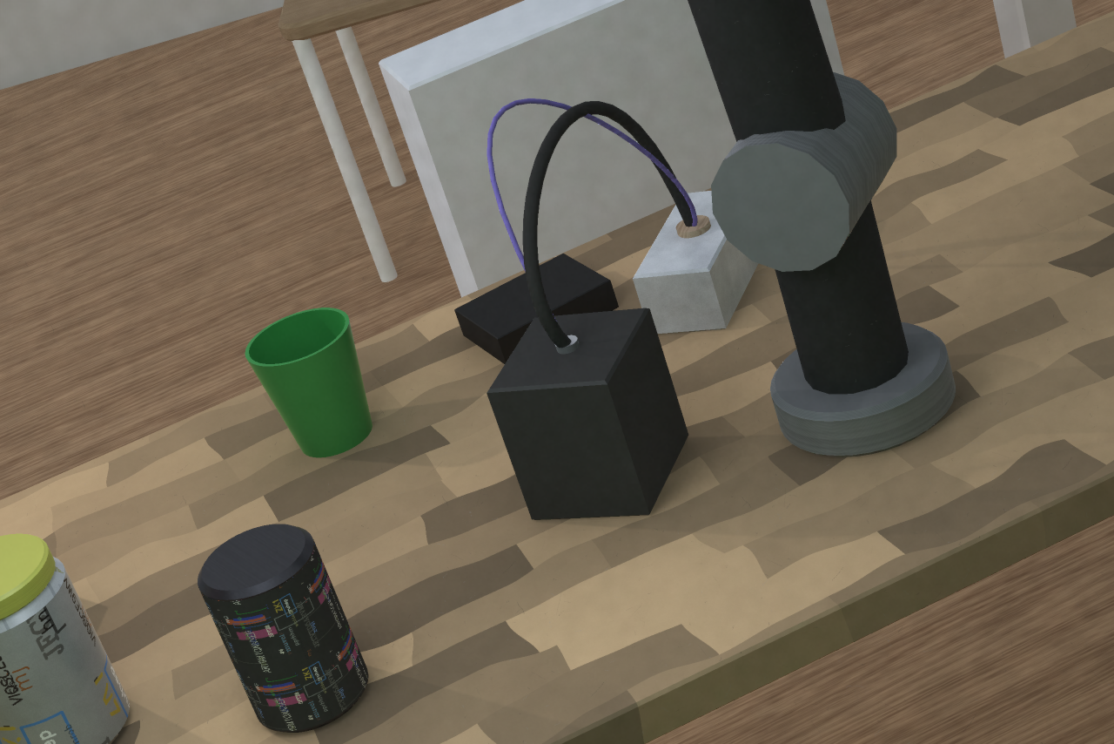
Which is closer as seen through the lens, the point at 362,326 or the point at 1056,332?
the point at 1056,332

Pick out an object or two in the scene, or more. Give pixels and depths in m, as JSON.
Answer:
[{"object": "box", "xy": [514, 309], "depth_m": 1.707}]

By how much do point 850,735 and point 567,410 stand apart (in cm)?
100.2

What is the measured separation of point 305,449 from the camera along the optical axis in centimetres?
165.1

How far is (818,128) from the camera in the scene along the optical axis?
135.4 cm

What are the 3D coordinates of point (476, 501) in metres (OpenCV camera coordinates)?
(-0.056, 0.089, 1.529)

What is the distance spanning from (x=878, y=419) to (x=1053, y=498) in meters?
0.13

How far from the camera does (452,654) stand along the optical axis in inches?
54.33

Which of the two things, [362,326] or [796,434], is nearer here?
[796,434]

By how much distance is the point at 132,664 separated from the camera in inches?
58.18

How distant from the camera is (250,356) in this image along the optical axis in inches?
63.94

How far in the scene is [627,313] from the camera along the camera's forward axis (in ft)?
4.83

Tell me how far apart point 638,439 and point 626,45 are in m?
1.46

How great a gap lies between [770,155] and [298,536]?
14.43 inches

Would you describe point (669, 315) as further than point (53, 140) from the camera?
No

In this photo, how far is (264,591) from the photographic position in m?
1.30

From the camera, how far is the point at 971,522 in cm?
134.1

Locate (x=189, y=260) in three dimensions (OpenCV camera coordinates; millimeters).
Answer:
(-651, -196, 3922)
